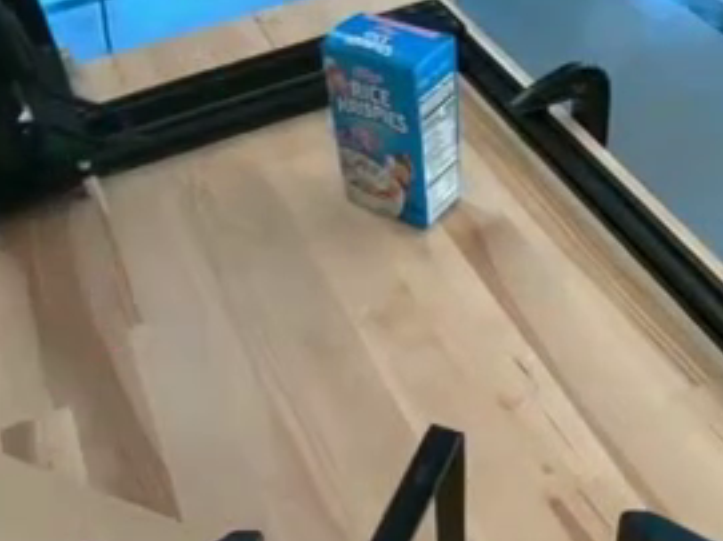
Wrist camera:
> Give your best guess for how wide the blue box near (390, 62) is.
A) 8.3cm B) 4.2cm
A
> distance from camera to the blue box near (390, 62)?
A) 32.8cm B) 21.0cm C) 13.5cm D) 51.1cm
D
